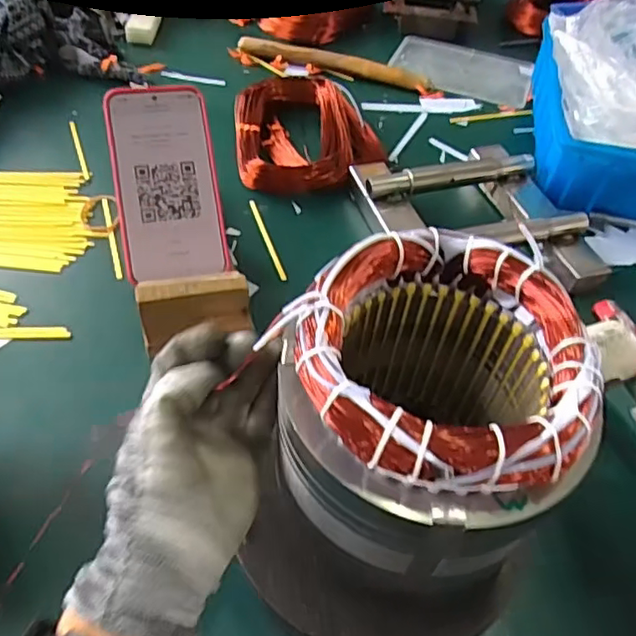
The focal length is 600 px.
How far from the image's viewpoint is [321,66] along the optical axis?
29.76 inches

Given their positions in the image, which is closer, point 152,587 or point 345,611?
point 152,587

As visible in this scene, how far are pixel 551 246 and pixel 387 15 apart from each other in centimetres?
48.7

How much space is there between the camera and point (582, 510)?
41.3 centimetres

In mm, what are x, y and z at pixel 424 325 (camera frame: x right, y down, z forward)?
(63, 4, 354)

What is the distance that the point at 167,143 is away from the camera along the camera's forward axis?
1.612ft

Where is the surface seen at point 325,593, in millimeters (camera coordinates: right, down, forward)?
(4, 162, 350)

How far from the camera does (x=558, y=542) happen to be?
40.0cm

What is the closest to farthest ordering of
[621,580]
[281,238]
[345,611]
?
[345,611]
[621,580]
[281,238]

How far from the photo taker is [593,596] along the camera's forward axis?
384 millimetres

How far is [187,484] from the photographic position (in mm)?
274

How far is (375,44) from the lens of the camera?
0.865 m

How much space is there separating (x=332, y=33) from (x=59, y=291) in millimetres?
550

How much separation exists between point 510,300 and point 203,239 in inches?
10.40

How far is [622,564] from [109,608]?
12.79 inches

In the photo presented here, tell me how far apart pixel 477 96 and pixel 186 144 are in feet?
1.371

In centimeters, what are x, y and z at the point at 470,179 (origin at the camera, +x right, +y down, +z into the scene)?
(14.6, -13.2, 56.9)

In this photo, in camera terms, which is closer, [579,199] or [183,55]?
[579,199]

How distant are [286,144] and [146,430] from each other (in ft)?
1.448

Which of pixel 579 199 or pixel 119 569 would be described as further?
pixel 579 199

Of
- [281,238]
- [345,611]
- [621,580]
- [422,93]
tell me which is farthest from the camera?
[422,93]

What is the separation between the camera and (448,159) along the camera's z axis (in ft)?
2.168

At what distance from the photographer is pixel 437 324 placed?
0.351 m
